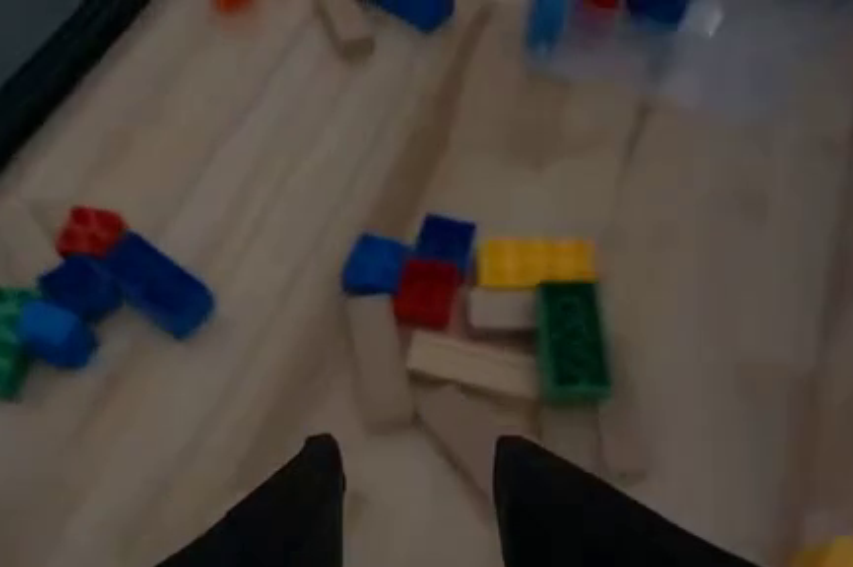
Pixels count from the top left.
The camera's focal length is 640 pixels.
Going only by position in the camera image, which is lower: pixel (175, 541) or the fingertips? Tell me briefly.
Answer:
Pixel (175, 541) is lower in the camera image.
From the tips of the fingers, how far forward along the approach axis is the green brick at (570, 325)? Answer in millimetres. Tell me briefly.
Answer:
Still 218 mm.
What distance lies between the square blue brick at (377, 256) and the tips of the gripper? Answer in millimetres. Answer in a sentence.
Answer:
I'd put it at 273 mm.
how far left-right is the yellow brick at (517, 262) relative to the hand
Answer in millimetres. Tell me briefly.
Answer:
About 75 mm right, I think.
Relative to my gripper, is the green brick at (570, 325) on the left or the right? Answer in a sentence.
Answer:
It's right for the green brick at (570, 325).
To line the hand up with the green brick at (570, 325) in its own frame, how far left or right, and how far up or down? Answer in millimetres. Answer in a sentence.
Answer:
Move 93 mm right and 40 mm down.
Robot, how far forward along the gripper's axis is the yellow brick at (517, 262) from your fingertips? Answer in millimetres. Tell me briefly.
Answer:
About 268 mm, forward only.
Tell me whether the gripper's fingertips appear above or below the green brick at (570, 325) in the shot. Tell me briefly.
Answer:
The gripper's fingertips appear below the green brick at (570, 325) in the shot.
